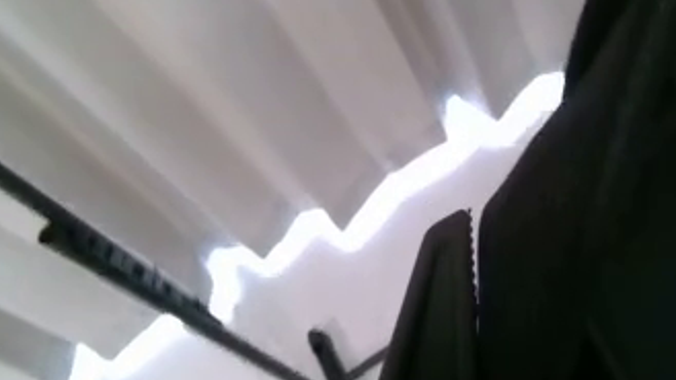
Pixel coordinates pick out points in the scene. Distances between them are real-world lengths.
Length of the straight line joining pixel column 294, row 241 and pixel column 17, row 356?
0.57 m
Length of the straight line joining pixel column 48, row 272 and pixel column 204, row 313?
0.52 m
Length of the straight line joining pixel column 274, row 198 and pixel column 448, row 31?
0.46 m
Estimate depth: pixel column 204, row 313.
0.84 m
